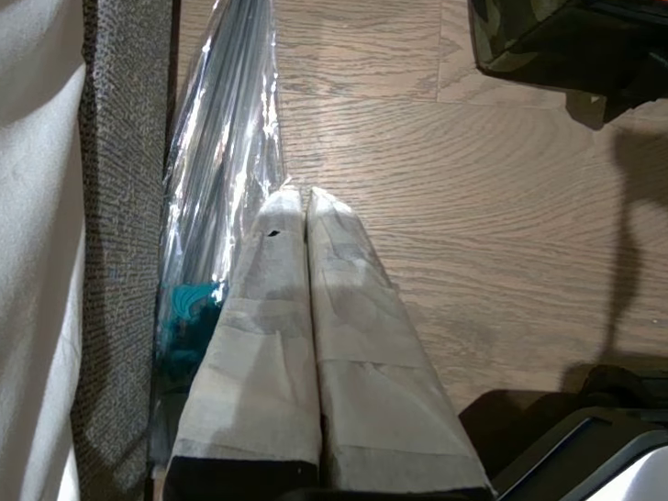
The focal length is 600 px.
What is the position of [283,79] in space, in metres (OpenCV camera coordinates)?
(-0.053, -0.174, 0.604)

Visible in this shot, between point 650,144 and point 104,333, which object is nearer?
point 104,333

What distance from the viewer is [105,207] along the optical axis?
11.69 inches

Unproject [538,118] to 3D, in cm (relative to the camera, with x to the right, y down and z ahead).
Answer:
(20.1, -13.3, 63.5)

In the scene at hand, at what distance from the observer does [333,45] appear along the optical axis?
610mm

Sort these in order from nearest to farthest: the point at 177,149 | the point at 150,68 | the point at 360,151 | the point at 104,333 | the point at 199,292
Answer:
the point at 104,333, the point at 150,68, the point at 199,292, the point at 177,149, the point at 360,151

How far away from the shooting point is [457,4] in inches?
24.68

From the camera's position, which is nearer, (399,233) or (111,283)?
(111,283)

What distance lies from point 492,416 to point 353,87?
0.36 meters

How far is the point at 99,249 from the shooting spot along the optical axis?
28.9 cm

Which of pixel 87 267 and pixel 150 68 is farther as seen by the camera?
pixel 150 68

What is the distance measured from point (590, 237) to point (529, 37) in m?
0.22

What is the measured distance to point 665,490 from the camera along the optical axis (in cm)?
38.7

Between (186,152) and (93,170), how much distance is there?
10.98 inches

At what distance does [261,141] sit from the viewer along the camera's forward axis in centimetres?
57.9

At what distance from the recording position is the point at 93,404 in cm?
29.3

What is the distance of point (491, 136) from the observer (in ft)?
2.06

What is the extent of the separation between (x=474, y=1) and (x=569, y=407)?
0.42m

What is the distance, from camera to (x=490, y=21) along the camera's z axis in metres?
0.60

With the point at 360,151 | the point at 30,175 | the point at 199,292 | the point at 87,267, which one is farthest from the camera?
the point at 360,151

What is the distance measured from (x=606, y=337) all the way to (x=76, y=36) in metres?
0.58

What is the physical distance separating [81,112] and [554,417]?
552 millimetres

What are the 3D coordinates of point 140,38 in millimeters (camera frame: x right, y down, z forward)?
(-122, -133, 359)
